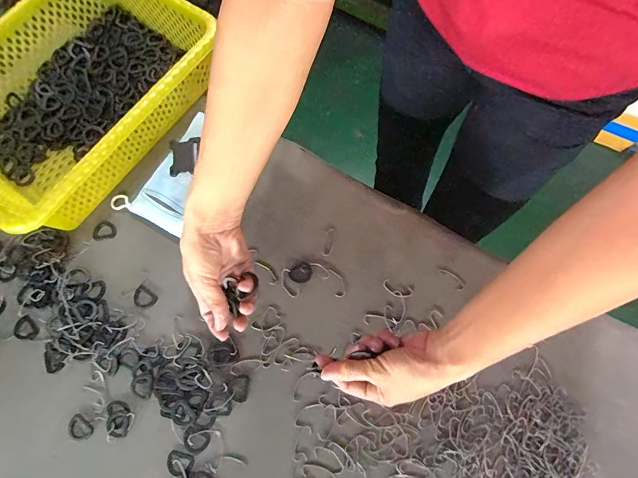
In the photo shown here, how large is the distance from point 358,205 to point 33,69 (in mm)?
515

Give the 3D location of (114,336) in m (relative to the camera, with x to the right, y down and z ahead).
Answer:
(-0.248, 0.119, 0.430)

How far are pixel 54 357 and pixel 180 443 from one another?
18.4 centimetres

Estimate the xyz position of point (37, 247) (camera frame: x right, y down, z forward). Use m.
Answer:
(-0.368, 0.011, 0.463)

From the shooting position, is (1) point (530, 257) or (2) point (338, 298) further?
(2) point (338, 298)

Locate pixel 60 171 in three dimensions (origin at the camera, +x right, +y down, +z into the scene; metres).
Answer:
(-0.363, -0.094, 0.497)

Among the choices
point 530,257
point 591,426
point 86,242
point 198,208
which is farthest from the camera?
point 86,242

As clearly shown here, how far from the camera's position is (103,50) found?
1.754 feet

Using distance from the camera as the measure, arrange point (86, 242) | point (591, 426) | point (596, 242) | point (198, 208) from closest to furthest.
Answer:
point (596, 242), point (198, 208), point (591, 426), point (86, 242)

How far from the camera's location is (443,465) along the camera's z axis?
0.387 meters

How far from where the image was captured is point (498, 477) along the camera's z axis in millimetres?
383

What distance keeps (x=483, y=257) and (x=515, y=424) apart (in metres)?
0.190

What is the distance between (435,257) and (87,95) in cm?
54.4

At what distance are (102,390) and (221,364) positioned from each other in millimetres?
145

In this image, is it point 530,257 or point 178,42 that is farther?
point 178,42

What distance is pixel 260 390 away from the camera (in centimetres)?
41.4

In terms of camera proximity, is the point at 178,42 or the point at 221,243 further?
the point at 178,42

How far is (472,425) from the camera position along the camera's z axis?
39.5 centimetres

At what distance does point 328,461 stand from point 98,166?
42.8cm

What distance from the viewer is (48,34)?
1.685 ft

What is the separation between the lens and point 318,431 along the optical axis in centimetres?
40.0

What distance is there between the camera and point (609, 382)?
41.1 cm

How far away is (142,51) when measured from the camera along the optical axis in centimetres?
53.8
